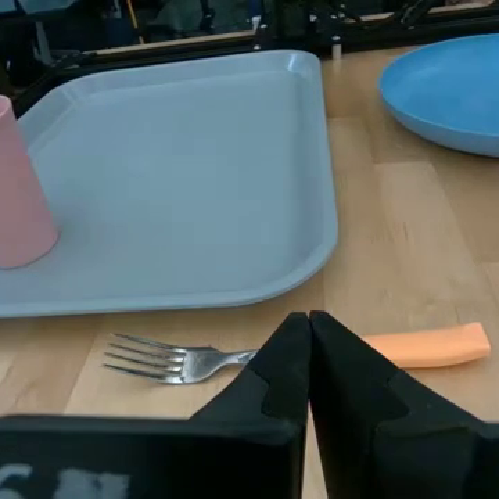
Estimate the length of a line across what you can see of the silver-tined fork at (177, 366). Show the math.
Physical span ≈ 2.1 cm
Edges: (176, 383), (180, 347)
Span in pixels = sqrt((180 - 176)^2 + (383 - 347)^2) = 36 px
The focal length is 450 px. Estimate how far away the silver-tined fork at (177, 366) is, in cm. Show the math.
Depth = focal length * physical span / span in pixels = 450 * 2.1 / 36 = 26.2 cm
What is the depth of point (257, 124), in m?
0.462
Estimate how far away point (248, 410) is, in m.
0.062
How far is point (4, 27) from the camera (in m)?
1.755
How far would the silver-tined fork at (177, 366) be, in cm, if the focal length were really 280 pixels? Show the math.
Depth = focal length * physical span / span in pixels = 280 * 2.1 / 36 = 16.3 cm
